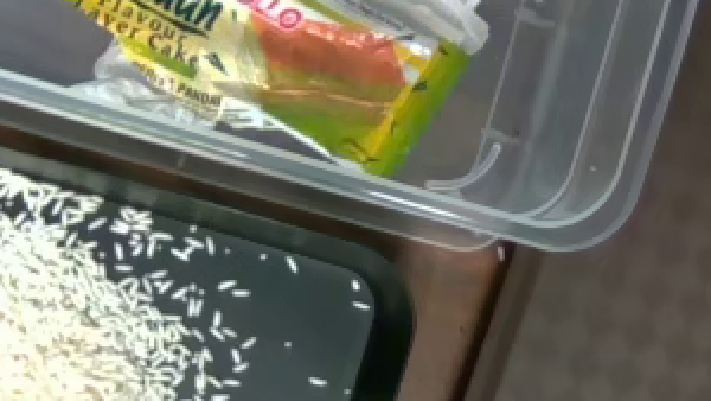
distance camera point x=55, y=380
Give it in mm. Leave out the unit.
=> 279
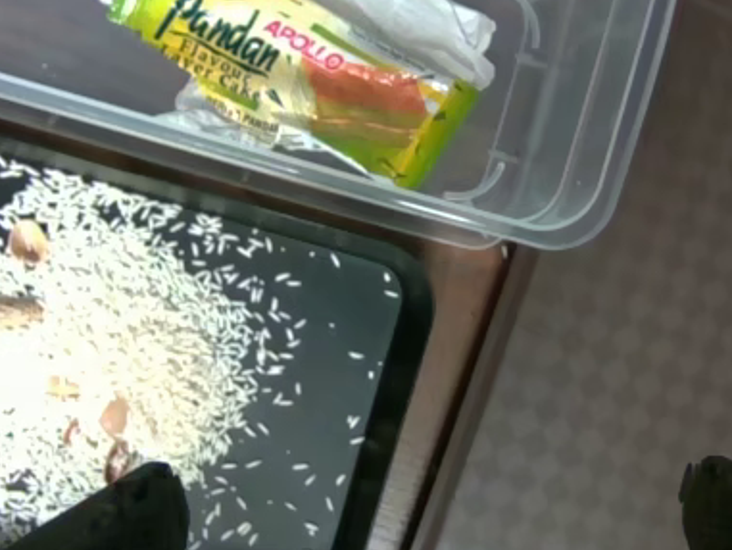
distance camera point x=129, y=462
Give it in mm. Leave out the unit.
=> 291
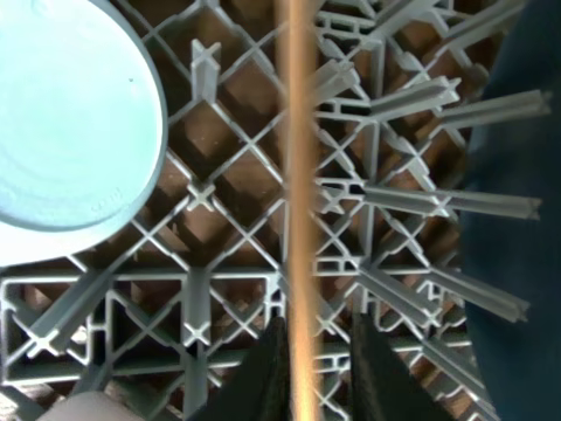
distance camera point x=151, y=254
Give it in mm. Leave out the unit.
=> 222
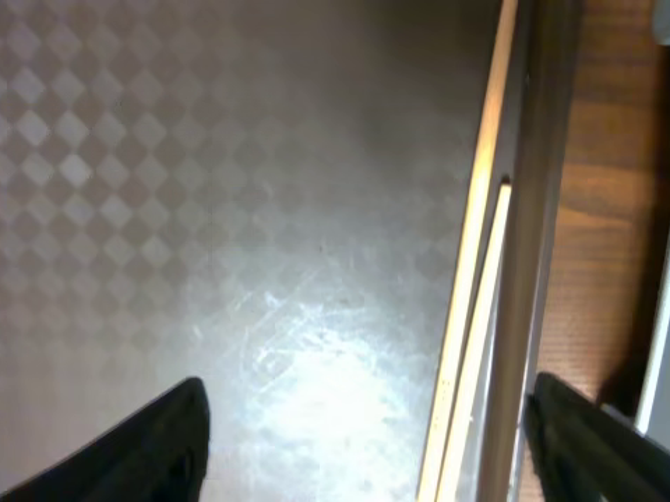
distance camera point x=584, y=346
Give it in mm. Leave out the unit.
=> 195
